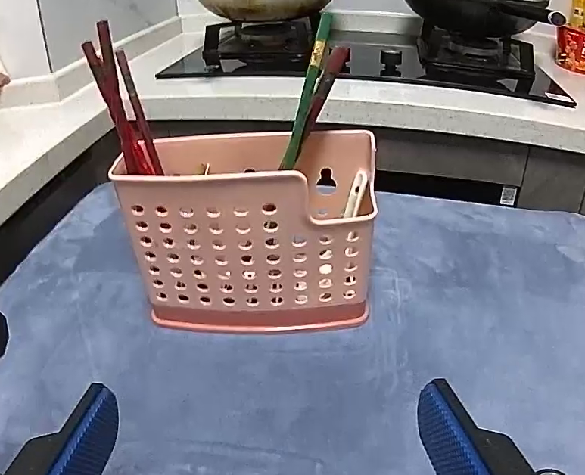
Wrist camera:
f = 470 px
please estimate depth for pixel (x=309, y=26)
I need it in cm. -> Close to 94.7 centimeters.
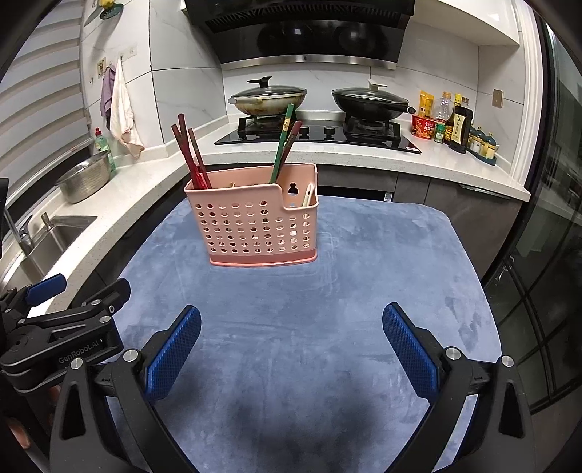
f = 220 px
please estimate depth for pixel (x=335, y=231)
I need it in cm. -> Close to 42.9 centimeters.
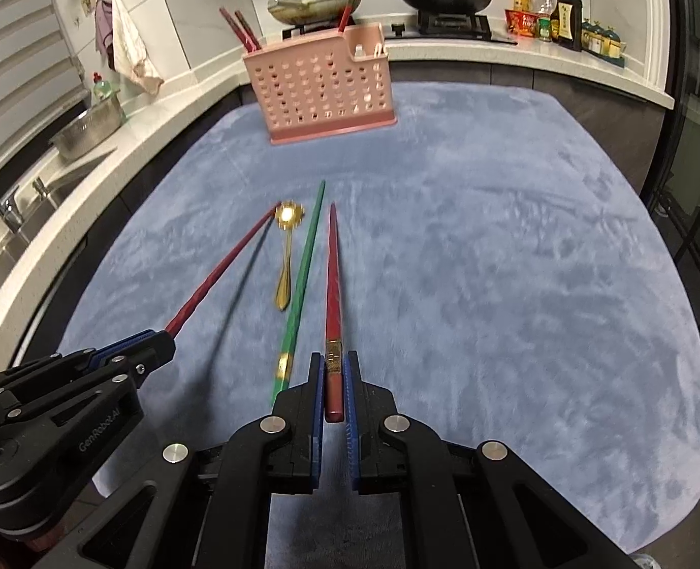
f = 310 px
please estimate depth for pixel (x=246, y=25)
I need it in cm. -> Close to 31.7 centimeters.
